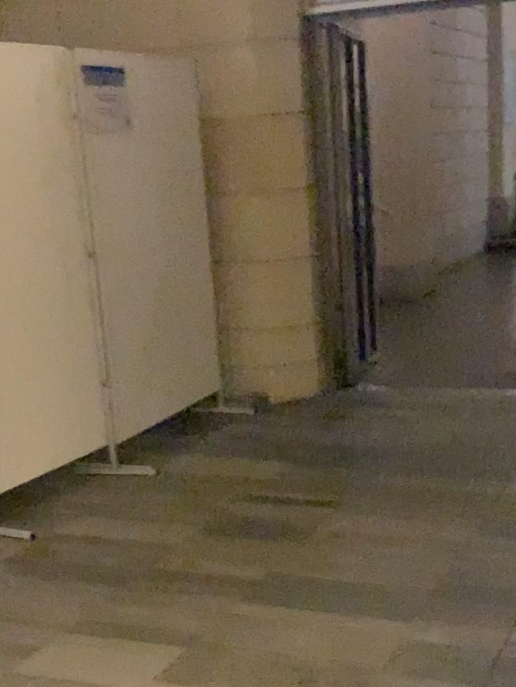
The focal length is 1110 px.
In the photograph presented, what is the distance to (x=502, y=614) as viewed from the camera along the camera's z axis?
11.1ft

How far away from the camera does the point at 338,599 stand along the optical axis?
358cm

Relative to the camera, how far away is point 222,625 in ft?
11.3

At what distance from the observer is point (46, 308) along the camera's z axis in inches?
197

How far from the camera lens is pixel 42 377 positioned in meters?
4.95

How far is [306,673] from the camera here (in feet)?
10.1
